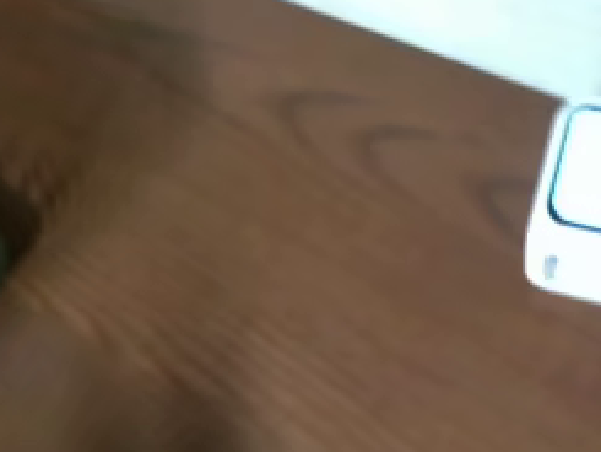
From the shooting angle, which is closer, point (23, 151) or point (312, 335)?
point (312, 335)

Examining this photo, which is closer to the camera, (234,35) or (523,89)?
(523,89)

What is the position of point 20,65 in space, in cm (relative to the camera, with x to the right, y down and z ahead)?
(-26.1, -15.2, 83.0)

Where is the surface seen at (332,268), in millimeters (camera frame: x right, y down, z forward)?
(26, 34, 621)

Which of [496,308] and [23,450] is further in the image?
[23,450]

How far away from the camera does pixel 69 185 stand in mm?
739

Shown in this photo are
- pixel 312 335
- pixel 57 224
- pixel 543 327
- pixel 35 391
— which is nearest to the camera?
pixel 543 327

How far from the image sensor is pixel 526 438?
0.514 metres

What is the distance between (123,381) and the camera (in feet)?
2.058

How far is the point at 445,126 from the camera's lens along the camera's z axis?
655 mm

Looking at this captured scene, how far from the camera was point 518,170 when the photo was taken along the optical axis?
0.614 meters

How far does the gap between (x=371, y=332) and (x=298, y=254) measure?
9.3cm

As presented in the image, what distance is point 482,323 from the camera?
563 mm

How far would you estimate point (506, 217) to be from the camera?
59.8 cm

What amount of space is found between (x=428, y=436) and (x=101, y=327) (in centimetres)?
27.6

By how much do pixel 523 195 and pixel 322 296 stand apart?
174 millimetres

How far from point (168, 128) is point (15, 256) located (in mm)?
166

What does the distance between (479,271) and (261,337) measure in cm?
17.2

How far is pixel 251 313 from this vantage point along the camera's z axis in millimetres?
624

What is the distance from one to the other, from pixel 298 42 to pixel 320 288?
24.9cm

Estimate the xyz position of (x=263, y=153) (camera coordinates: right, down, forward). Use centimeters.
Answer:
(-2.8, -6.0, 69.6)

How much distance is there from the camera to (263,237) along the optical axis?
654mm

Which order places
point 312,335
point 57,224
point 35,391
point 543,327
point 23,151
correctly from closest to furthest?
point 543,327, point 312,335, point 35,391, point 57,224, point 23,151
